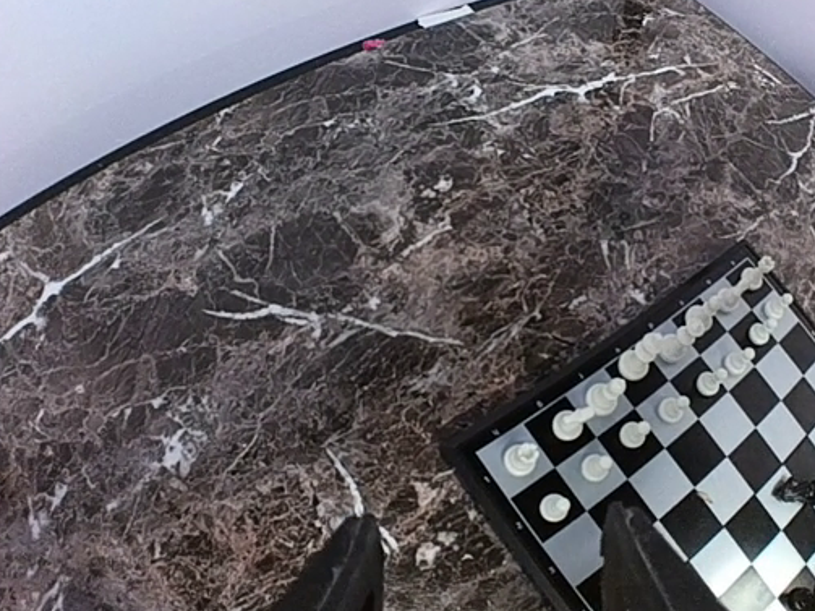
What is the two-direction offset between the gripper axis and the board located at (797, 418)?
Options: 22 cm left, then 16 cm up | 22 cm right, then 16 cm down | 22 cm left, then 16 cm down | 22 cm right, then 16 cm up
22 cm right, then 16 cm down
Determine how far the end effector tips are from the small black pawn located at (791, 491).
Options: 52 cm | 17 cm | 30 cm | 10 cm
30 cm
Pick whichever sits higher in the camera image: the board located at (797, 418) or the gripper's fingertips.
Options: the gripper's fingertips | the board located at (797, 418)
the board located at (797, 418)
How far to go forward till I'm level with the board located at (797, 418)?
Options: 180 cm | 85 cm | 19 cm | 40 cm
19 cm
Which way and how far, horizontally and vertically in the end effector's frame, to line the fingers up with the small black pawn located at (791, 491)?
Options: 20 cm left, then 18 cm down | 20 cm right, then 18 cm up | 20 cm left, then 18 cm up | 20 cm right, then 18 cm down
20 cm right, then 18 cm down
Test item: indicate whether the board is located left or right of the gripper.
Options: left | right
right
